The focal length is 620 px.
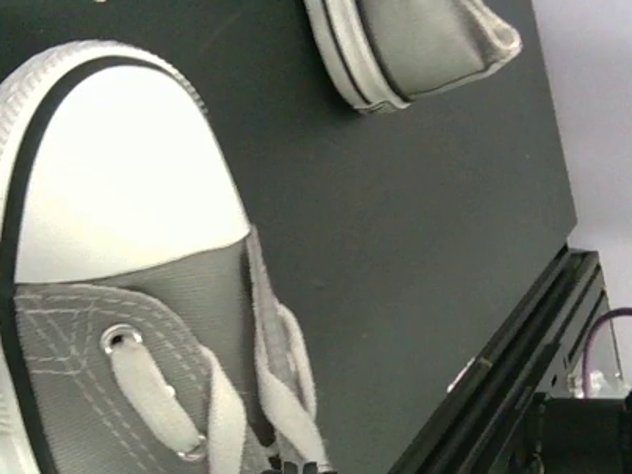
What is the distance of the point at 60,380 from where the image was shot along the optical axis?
13.3cm

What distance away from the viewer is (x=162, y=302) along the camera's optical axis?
0.468 ft

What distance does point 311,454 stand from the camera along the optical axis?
0.503 ft

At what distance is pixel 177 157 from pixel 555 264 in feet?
1.713

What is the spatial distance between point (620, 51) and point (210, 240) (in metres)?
0.548

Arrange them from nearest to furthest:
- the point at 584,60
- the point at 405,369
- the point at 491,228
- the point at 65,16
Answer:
the point at 65,16 → the point at 405,369 → the point at 491,228 → the point at 584,60

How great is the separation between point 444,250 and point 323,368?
0.471ft

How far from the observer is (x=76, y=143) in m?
0.135

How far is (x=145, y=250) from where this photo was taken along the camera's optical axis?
141mm

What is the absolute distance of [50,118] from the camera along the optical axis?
13.4cm

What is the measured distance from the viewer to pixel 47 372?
132mm

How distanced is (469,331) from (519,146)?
7.69 inches

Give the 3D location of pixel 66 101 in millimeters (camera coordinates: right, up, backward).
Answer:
(-55, 30, -136)

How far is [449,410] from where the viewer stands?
0.354 meters

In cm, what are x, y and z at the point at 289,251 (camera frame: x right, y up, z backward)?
(-1.1, -0.7, -25.5)

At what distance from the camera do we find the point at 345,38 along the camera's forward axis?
10.94 inches

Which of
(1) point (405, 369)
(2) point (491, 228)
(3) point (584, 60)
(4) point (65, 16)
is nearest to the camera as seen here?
(4) point (65, 16)

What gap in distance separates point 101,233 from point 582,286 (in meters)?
0.554

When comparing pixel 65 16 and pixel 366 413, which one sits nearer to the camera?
pixel 65 16

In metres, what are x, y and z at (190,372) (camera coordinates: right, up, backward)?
(-0.030, -0.032, -0.142)

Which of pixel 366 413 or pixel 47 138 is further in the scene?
pixel 366 413

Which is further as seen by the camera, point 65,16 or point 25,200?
point 65,16

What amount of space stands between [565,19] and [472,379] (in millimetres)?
380
